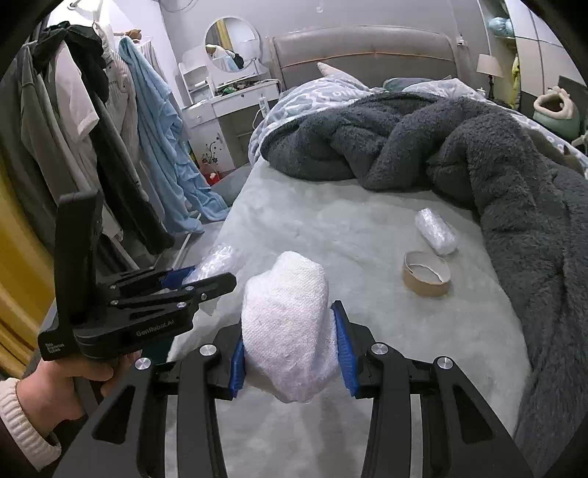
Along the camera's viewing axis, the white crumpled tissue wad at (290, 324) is eight centimetres out.
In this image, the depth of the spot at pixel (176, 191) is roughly one hundred seven centimetres.
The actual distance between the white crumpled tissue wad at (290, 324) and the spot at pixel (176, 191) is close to one hundred twenty-one centimetres.
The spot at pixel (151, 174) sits ninety-five centimetres from the camera.
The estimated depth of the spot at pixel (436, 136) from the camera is twenty-four centimetres.
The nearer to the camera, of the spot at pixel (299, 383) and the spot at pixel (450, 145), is the spot at pixel (299, 383).
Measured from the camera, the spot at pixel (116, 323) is nine centimetres away.
